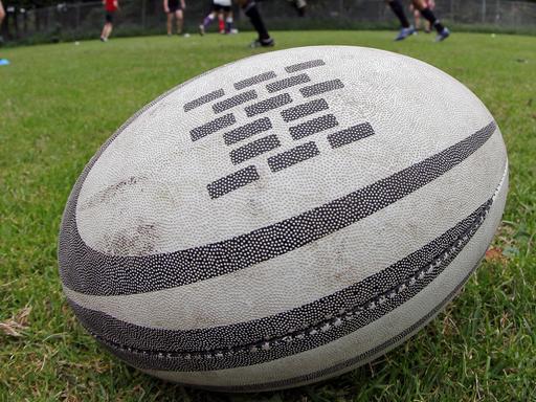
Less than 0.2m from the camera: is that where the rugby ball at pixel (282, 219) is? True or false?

false

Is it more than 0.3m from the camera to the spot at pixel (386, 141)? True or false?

true

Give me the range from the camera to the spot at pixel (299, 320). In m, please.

0.506m

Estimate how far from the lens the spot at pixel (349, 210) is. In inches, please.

19.9in

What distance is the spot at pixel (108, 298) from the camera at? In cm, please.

53.0cm

